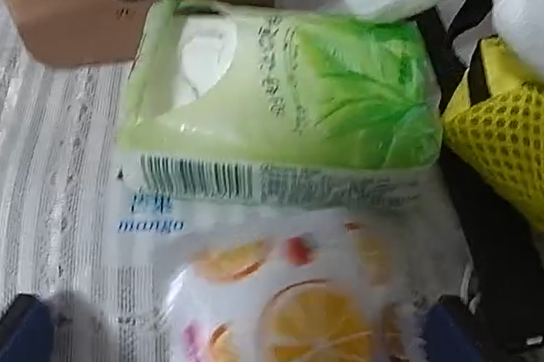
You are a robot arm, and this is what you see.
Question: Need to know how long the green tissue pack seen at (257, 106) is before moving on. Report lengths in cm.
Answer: 7.6

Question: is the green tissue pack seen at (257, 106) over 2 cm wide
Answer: Yes

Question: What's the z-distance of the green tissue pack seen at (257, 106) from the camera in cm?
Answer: 11.5

